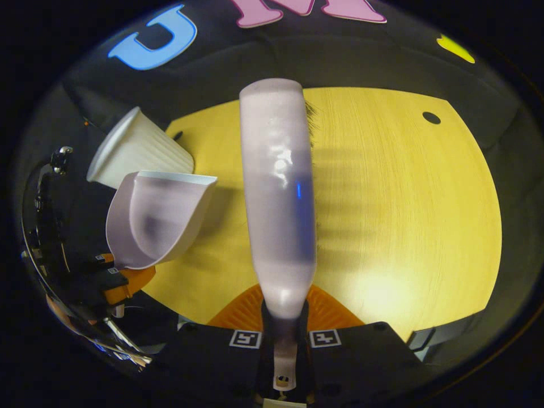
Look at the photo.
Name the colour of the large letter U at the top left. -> The letter U is light blue.
Give me the range from the camera to the white ribbed garbage bin at pixel <140, 149>. -> Depth: 26.6 centimetres.
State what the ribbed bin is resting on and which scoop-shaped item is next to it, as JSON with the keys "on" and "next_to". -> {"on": "table", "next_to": "dustpan"}
Which one is more distant from the lens: the spot at <208, 267> or the spot at <376, 319>? -> I think the spot at <208, 267>.
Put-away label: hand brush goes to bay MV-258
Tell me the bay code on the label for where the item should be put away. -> The bay code is MV-258.
Say the depth of the small broom at pixel <279, 198>. -> That's 8.6 centimetres.
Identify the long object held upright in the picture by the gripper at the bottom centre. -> It is a small hand brush.
